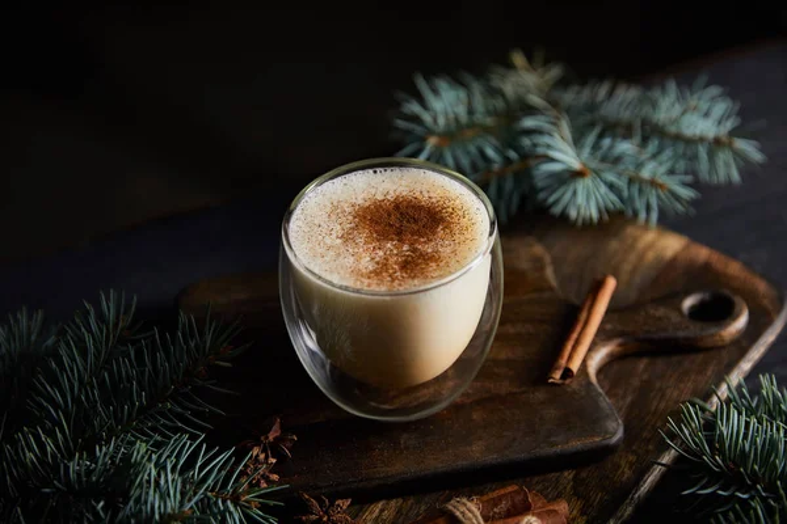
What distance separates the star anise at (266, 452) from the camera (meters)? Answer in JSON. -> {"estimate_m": 0.51}
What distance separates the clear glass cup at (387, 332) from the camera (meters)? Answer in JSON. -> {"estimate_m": 0.50}
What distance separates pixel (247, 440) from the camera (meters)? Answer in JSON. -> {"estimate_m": 0.51}
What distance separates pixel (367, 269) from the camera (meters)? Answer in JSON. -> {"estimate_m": 0.49}
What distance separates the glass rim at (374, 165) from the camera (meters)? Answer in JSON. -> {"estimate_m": 0.53}
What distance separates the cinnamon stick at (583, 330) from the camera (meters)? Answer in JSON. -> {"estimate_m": 0.55}
